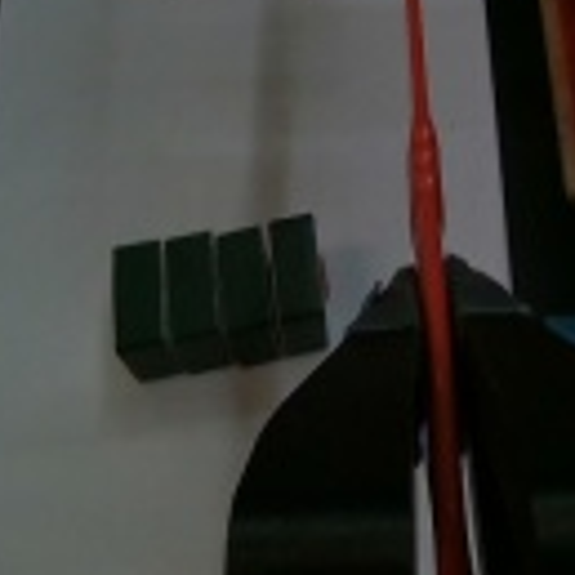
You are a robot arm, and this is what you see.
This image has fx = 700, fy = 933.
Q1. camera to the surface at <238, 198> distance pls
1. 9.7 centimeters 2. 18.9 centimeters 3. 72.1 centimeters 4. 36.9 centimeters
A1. 4. 36.9 centimeters

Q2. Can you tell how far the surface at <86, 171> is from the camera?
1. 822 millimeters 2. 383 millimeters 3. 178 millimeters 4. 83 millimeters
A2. 2. 383 millimeters

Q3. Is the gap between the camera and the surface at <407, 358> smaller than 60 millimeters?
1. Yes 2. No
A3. 2. No

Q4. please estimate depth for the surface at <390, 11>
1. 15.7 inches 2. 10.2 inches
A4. 1. 15.7 inches

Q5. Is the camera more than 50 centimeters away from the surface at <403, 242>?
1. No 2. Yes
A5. 1. No

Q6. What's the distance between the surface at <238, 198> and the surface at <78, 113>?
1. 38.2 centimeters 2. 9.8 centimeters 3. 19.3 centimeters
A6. 2. 9.8 centimeters

